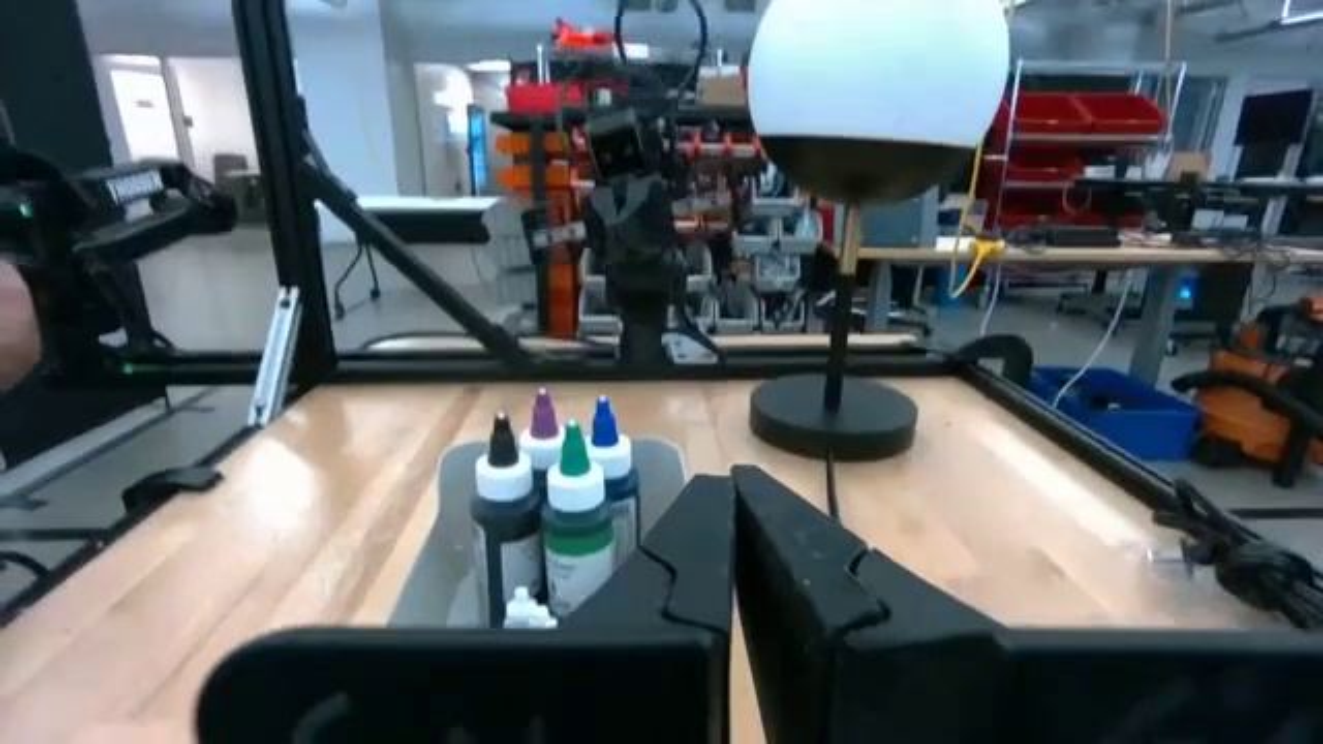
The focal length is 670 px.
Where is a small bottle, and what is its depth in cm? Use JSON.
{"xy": [507, 540], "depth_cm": 33.7}
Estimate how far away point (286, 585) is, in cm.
39.8
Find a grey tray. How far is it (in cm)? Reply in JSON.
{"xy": [439, 598], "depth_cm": 35.5}
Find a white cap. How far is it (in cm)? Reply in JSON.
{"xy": [503, 482], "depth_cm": 33.3}
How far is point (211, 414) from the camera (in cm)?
281.5
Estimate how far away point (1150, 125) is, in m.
3.58
